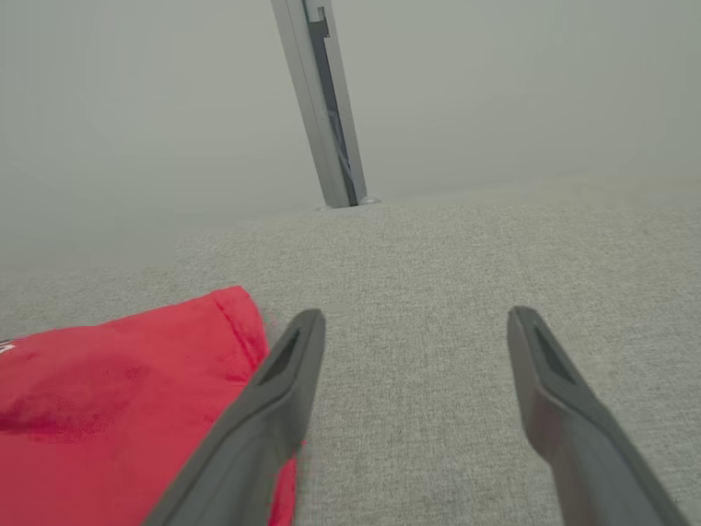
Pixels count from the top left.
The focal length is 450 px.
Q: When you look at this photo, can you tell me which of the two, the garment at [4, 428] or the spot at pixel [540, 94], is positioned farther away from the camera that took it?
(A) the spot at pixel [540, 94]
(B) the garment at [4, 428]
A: (A)
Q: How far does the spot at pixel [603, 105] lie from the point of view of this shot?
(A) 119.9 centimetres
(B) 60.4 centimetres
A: (B)
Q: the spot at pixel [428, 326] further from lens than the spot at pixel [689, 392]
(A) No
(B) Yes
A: (B)
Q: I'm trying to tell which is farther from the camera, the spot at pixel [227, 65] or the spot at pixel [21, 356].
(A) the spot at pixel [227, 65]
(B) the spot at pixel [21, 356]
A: (A)
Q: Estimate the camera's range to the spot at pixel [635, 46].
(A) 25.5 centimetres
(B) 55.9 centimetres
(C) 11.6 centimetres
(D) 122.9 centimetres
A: (B)
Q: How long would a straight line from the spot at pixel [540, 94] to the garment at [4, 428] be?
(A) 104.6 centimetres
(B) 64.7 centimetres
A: (B)
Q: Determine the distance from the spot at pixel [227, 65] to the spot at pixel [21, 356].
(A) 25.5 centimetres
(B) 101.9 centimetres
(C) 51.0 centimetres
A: (C)
